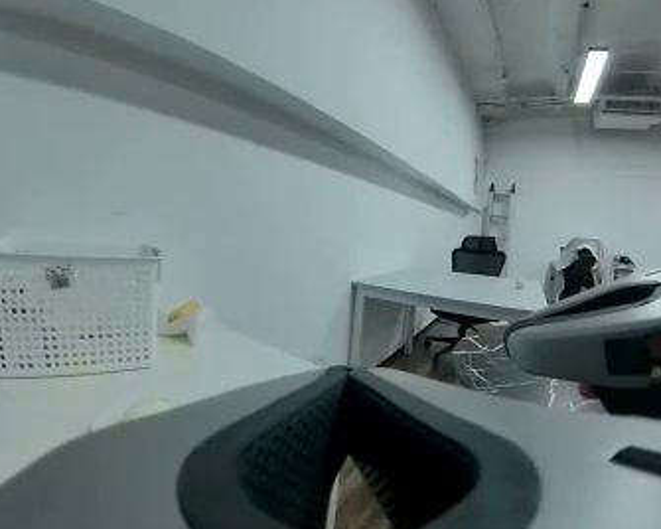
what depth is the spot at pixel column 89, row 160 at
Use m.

0.577 m

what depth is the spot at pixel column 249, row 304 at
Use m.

1.064 m

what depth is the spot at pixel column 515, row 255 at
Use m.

4.134 m

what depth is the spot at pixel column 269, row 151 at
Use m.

1.036 m

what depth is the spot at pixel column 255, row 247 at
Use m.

1.055 m

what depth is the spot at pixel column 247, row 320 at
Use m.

1.067 m

